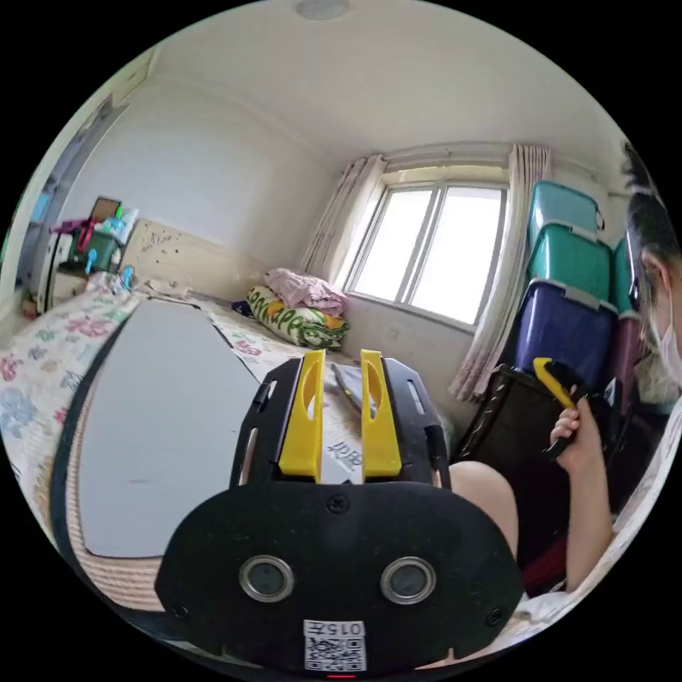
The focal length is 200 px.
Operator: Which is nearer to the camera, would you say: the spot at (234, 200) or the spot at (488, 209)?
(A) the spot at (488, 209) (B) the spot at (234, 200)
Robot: (A) the spot at (488, 209)
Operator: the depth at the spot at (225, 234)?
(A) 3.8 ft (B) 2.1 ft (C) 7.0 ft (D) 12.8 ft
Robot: (C) 7.0 ft
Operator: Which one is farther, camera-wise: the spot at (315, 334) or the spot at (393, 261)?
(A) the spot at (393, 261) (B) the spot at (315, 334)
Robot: (A) the spot at (393, 261)
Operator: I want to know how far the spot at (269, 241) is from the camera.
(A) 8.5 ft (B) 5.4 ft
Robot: (A) 8.5 ft
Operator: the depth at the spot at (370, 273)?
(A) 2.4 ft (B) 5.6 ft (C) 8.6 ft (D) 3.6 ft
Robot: (C) 8.6 ft
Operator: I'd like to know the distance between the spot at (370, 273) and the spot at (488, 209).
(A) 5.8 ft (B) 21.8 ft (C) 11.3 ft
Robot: (A) 5.8 ft
